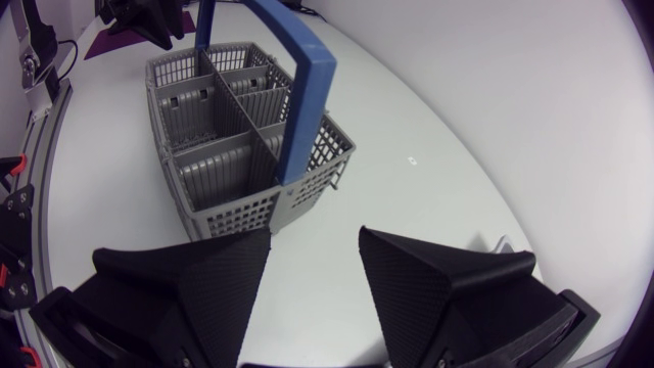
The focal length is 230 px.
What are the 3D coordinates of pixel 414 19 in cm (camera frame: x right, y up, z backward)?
(29.5, 46.5, -55.3)

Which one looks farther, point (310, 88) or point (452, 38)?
point (452, 38)

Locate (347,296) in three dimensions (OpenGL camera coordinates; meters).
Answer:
(0.034, -0.142, -0.236)

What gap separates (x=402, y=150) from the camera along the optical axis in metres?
0.43

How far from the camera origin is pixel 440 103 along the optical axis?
1.938ft

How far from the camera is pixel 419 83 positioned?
2.056 ft

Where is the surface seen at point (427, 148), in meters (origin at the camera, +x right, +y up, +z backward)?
(0.240, 0.052, -0.467)

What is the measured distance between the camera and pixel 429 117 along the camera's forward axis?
1.873ft

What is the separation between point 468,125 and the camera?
540 mm

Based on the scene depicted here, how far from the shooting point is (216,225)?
0.14 m

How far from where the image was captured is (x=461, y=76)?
51.0cm

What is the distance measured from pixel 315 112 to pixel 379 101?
44.8 cm

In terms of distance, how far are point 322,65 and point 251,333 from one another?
0.767ft

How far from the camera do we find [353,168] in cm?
36.0

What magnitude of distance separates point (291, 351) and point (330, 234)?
0.485 feet

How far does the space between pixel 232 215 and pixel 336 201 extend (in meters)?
0.18

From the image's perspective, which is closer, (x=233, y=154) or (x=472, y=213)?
(x=233, y=154)

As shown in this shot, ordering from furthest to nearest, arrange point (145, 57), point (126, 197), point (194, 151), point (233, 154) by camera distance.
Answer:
point (145, 57) > point (126, 197) > point (233, 154) > point (194, 151)

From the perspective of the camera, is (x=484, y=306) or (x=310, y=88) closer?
(x=484, y=306)

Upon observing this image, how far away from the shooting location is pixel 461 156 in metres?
0.51

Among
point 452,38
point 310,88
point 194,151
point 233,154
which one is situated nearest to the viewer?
point 310,88

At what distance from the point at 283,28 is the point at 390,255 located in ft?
0.37

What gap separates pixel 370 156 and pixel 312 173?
23.4cm
